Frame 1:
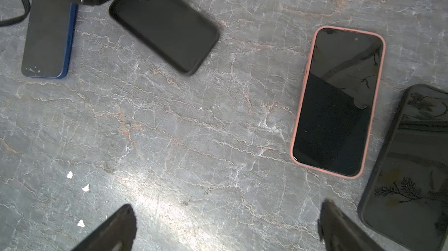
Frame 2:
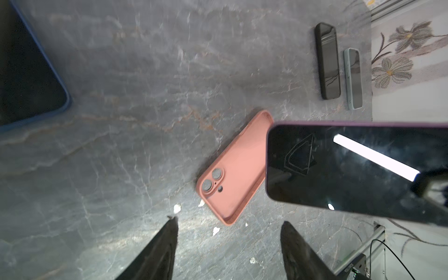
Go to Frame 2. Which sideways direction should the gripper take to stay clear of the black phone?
Left
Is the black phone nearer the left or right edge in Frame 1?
Left
